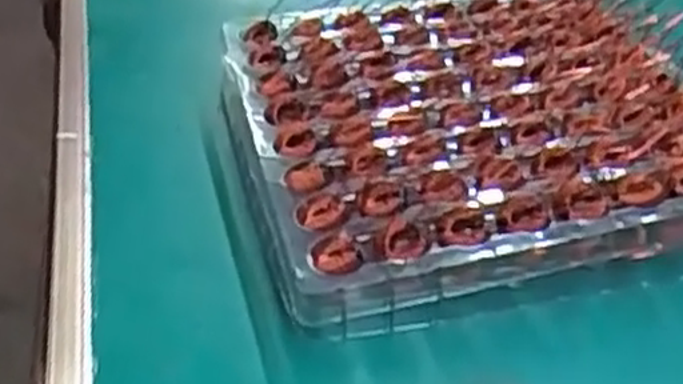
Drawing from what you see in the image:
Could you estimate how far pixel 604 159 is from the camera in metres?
0.55

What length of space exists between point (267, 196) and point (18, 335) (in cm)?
98.4

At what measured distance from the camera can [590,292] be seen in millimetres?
539

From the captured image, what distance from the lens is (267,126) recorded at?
23.16 inches

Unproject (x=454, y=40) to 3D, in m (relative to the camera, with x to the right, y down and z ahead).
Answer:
(0.076, -0.102, 0.655)

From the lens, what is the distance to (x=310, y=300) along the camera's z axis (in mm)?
487

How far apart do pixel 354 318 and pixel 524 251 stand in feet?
0.31

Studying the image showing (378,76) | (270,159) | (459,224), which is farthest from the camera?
(378,76)

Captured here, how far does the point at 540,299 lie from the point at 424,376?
0.08 m

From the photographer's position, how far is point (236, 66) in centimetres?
65.9

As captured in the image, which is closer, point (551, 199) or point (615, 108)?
point (551, 199)

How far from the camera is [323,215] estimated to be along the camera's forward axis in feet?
1.72

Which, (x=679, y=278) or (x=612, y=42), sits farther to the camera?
(x=612, y=42)

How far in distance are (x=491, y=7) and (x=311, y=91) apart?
0.535 ft

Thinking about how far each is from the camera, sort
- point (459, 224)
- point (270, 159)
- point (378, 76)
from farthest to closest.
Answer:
point (378, 76) > point (270, 159) > point (459, 224)

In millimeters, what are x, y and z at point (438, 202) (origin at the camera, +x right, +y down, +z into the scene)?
(52, 5, 525)

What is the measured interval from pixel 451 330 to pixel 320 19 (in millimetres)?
258

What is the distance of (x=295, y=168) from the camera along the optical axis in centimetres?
55.1

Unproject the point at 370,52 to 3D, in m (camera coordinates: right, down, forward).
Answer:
(0.019, -0.091, 0.641)

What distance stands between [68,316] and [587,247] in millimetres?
266

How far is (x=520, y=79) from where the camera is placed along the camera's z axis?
2.039 feet

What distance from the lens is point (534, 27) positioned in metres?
0.69
